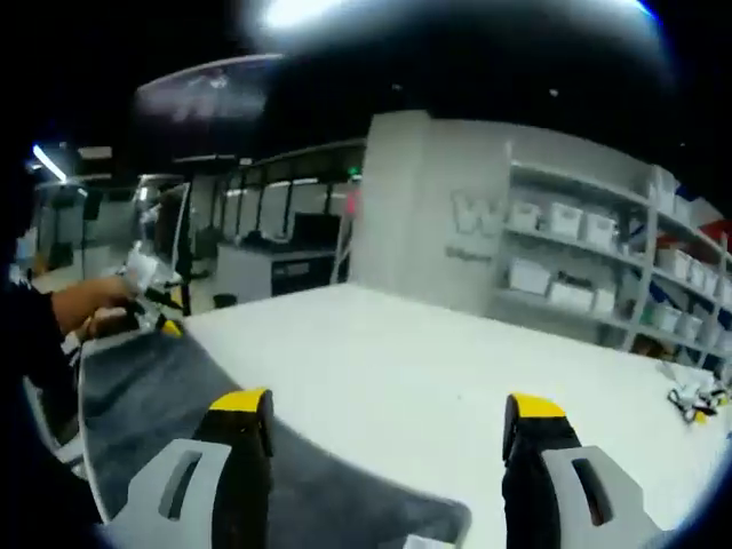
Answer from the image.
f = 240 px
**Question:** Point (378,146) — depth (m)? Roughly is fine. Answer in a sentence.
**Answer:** Relative to the camera, point (378,146) sits at a depth of 2.57m.

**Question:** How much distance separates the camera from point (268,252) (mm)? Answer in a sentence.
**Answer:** The distance from the camera to point (268,252) is 2190mm.

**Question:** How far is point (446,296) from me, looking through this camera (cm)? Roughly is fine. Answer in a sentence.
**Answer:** In camera coordinates, point (446,296) has a depth of 267cm.

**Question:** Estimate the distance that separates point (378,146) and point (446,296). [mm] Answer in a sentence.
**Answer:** A string stretched from point (378,146) to point (446,296) would measure 1948mm.

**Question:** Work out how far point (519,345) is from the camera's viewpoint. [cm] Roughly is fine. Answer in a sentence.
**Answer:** From where the picture was taken, point (519,345) is about 67cm away.

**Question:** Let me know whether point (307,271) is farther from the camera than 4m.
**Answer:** No.

